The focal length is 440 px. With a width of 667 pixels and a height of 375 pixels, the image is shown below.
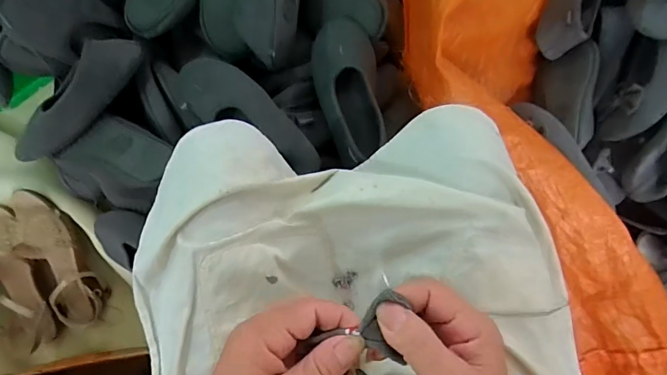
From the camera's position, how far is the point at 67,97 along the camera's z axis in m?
0.61

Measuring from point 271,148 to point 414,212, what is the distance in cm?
16.1

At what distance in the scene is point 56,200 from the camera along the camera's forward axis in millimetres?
706

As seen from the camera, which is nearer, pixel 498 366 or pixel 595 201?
pixel 498 366

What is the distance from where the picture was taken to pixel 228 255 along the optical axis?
36.7 cm

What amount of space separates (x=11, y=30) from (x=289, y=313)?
0.57m

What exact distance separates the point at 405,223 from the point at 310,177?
4.04 inches

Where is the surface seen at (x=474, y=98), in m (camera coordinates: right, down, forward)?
(0.187, -0.118, 0.580)

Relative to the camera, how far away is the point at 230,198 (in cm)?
37.9

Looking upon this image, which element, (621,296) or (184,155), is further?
(621,296)

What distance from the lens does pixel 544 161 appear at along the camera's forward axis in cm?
60.5

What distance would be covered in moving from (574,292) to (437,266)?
1.356 feet

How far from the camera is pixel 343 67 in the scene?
2.087ft

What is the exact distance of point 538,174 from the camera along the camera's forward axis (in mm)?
608

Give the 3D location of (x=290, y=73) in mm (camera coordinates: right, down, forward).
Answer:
(-67, -179, 688)

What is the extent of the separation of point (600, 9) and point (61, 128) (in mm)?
928

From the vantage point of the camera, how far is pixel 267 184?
0.40 meters

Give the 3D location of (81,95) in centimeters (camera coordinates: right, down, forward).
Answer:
(-35.3, -12.9, 61.0)

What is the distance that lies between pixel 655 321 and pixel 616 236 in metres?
0.16

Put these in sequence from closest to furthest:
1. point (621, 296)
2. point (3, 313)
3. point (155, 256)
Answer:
point (155, 256), point (621, 296), point (3, 313)

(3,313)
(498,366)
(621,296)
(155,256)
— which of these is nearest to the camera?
(498,366)

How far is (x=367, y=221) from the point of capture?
0.40 metres

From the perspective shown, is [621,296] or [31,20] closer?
[31,20]
